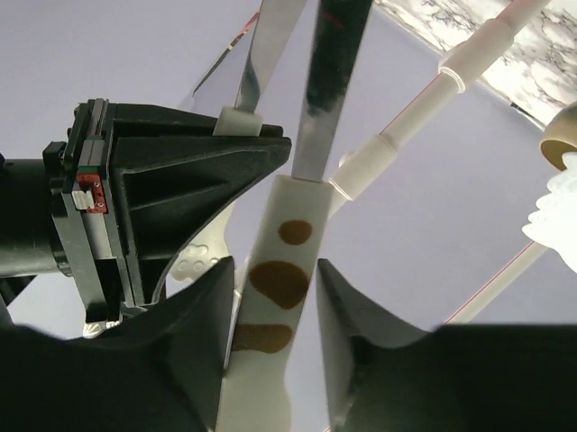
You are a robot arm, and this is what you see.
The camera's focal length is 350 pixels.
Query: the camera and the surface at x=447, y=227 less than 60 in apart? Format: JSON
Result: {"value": true}
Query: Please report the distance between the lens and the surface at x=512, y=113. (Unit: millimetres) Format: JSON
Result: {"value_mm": 644}
